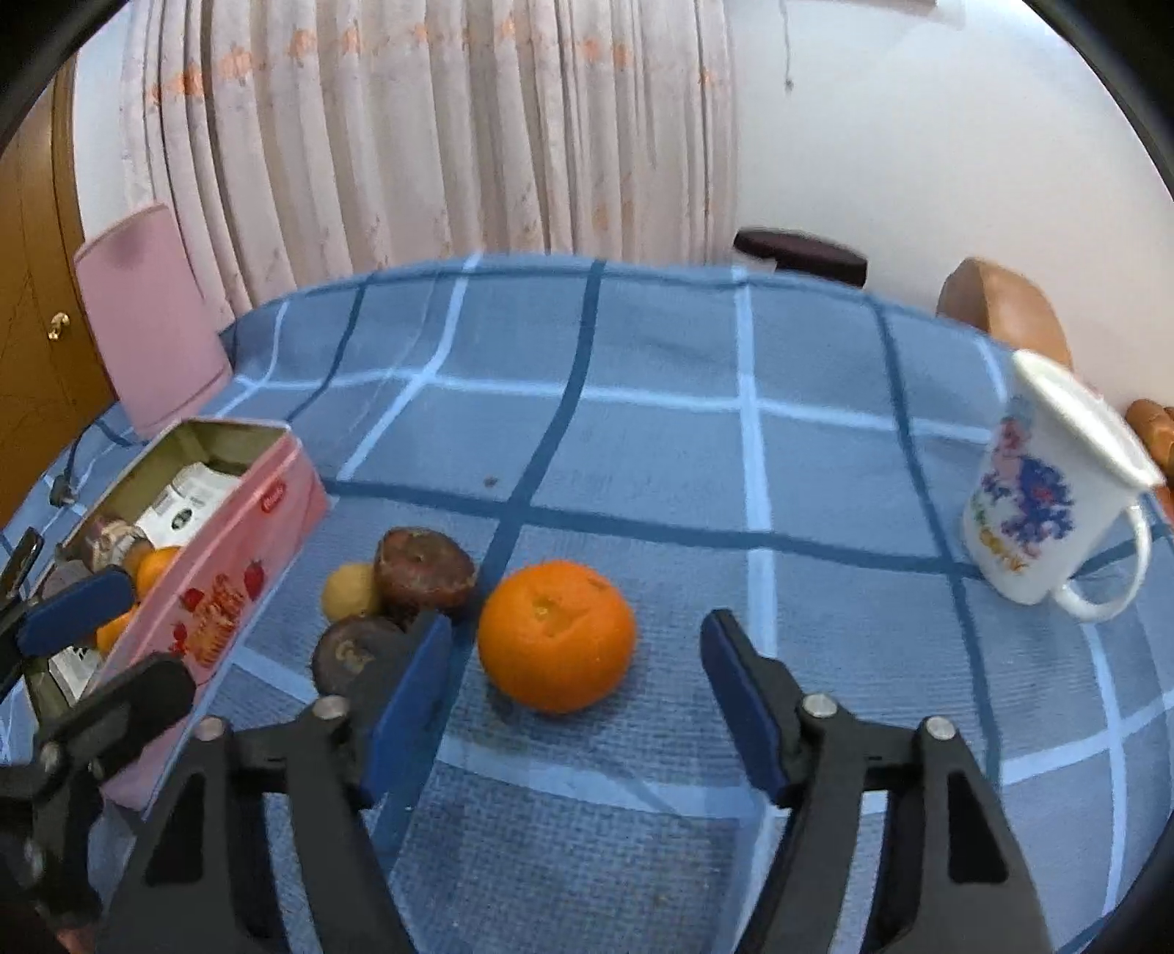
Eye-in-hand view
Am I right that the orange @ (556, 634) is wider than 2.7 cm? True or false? True
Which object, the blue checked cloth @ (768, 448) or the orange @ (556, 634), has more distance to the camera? The blue checked cloth
